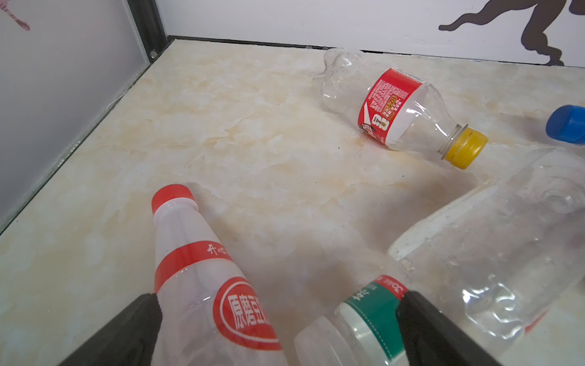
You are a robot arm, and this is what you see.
### Could you tell me how far apart the red-capped bottle seen at 201,301 and the green-banded bottle seen at 366,324 really are, in cm? Round it.
approx 7 centimetres

### Between the spot at pixel 363,138 and the spot at pixel 19,92, how far is it, in cm? Round it.
It comes to 36 centimetres.

### Tell me the distance between the camera and the red-capped bottle seen at 201,301. I need it in cm. Round it.
Roughly 12 centimetres from the viewpoint.

### Calculate the distance from the spot at pixel 278,247 to the spot at pixel 328,359. I need it in cm. Round it.
About 8 centimetres apart.

